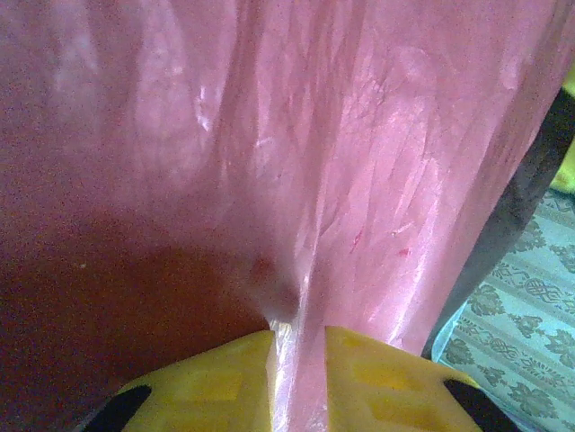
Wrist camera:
- what is distance between pixel (186, 339) and the paper seen at (359, 136)
Report lengths in cm. Round it.
= 7
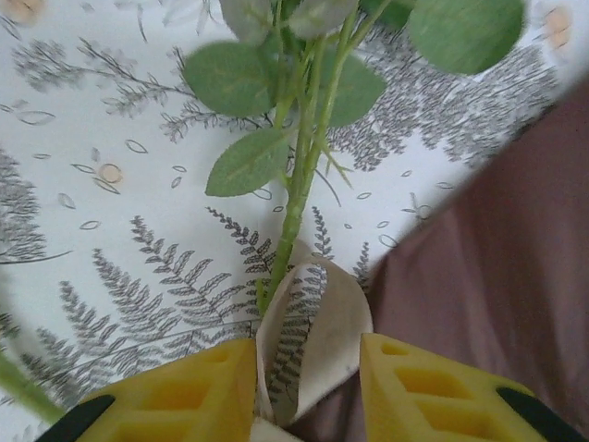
- what is distance between the green stem seen at (300, 176) and pixel (521, 171)
Report lengths in cm. Round it.
= 11
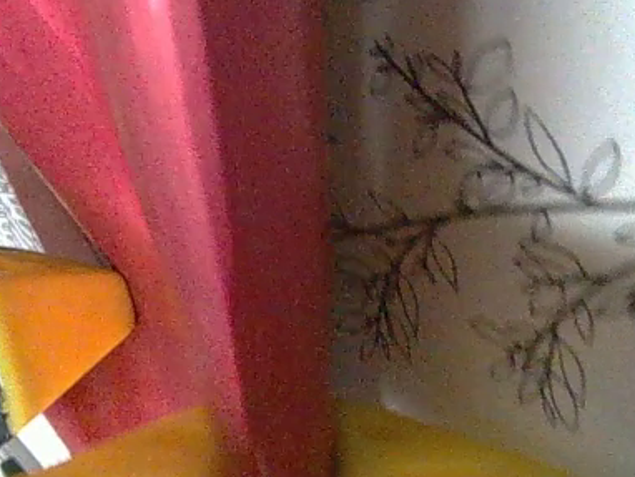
- what is distance between the paper seen at (153, 37) and pixel (73, 265)
Report lengths in cm. Round it.
= 11
